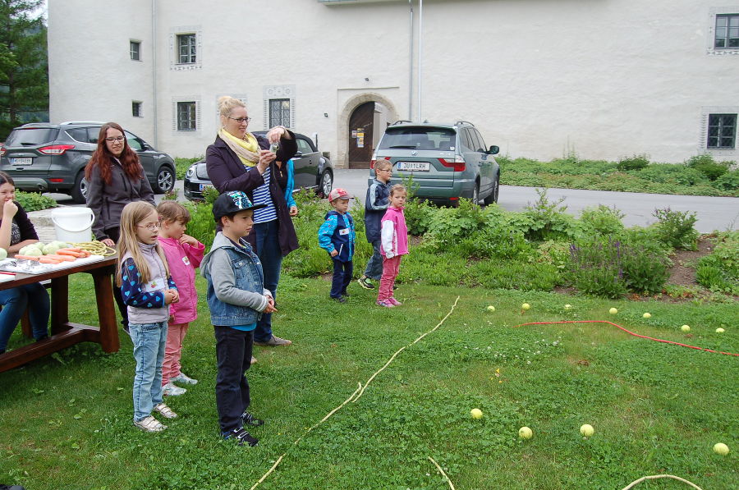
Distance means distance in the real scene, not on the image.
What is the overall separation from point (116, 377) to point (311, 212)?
5877 mm

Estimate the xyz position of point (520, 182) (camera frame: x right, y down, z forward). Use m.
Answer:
(4.79, -1.98, 20.52)

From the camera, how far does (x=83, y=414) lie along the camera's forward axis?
4.07m

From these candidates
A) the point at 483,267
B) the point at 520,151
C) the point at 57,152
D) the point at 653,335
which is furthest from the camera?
the point at 520,151

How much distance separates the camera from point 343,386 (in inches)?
177

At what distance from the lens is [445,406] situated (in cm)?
413

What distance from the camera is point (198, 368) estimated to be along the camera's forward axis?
4875 millimetres

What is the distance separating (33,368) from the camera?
486 centimetres

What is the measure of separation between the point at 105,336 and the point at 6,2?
105 ft

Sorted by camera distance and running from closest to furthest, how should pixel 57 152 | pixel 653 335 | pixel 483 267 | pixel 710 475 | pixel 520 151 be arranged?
pixel 710 475
pixel 653 335
pixel 483 267
pixel 57 152
pixel 520 151

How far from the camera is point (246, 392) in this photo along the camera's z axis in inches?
157

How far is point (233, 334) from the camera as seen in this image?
3650mm

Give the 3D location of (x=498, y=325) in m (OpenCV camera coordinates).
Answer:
(1.19, 0.75, 6.00)

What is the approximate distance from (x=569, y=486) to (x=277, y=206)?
289 centimetres

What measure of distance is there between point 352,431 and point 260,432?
54 centimetres

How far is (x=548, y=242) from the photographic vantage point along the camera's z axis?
867 cm

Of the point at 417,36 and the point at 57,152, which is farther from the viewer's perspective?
the point at 417,36

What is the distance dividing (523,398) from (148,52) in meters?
28.6

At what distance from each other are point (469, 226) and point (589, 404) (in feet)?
16.2

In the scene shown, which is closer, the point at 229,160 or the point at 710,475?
the point at 710,475

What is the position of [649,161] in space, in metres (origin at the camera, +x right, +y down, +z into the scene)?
(10.27, -3.07, 23.62)

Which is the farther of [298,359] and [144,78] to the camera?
[144,78]

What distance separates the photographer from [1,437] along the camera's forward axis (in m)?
3.74
